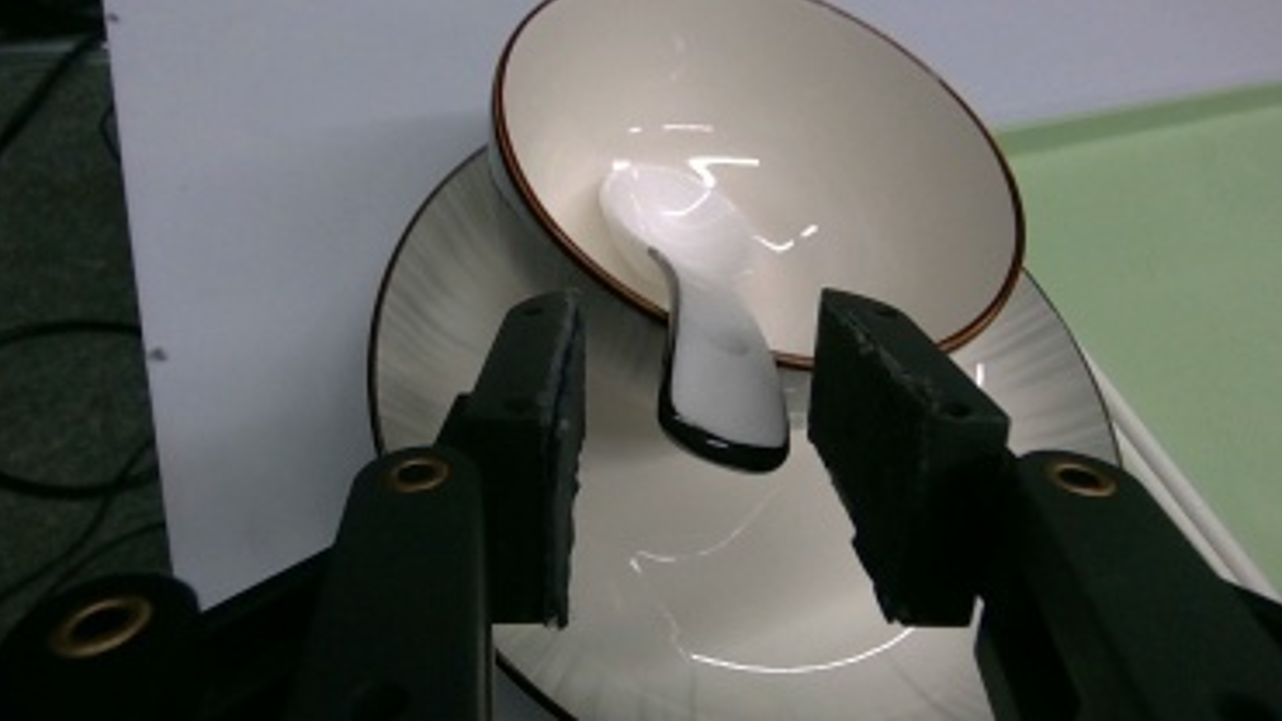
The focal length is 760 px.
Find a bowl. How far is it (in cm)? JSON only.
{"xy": [691, 71], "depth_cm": 19.5}
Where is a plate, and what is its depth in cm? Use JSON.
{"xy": [729, 625], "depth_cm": 16.5}
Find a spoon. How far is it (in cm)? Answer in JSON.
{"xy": [677, 227], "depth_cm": 19.2}
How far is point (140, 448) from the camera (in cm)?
80.6
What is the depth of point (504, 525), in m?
0.074
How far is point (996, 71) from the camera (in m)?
0.338
